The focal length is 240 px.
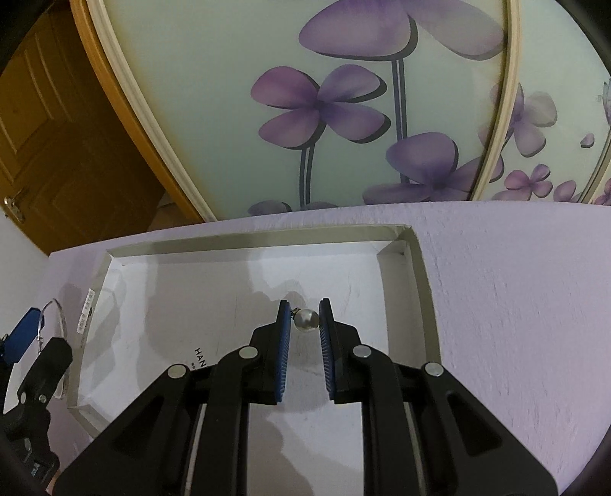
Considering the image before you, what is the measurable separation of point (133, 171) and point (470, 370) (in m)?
1.901

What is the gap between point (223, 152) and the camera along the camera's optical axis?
0.511 metres

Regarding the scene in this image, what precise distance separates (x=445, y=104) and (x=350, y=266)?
18.66 inches

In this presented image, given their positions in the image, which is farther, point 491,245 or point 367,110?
point 367,110

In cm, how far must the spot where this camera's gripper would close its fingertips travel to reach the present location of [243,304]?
4.6

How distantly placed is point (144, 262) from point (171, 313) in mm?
72

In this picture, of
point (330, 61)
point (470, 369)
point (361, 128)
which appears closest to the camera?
point (470, 369)

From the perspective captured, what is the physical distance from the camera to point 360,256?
0.154 m

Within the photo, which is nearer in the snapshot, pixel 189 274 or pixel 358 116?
pixel 189 274

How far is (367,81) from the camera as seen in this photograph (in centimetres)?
36.1

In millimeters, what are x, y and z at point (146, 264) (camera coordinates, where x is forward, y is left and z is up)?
(186, 149, -16)

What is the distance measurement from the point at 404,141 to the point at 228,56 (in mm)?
418

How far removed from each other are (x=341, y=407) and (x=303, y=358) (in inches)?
1.41

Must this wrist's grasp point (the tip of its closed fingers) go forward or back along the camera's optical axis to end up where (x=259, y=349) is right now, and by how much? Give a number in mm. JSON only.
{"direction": "back", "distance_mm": 49}

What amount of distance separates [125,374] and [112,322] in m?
0.056

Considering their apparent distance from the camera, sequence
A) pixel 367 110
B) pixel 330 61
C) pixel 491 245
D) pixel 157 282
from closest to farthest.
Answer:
pixel 491 245, pixel 157 282, pixel 330 61, pixel 367 110

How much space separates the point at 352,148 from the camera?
19.56 inches

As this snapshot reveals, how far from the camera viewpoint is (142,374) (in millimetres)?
127

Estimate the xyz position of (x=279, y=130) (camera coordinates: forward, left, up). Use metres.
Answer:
(0.467, 0.054, 0.256)

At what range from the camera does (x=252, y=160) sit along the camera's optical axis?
53.5cm

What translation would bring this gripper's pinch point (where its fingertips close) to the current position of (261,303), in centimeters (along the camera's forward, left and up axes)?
(1.9, 2.9, 0.1)

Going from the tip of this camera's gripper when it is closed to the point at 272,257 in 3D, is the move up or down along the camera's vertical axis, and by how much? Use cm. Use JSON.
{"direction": "up", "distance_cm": 3.0}

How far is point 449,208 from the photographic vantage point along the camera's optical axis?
6.52 inches

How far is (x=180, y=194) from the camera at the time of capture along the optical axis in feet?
1.925

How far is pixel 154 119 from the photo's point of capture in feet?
1.326

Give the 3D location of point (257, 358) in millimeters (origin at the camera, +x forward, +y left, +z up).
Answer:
(73, 16, -38)

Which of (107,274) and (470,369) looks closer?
(470,369)
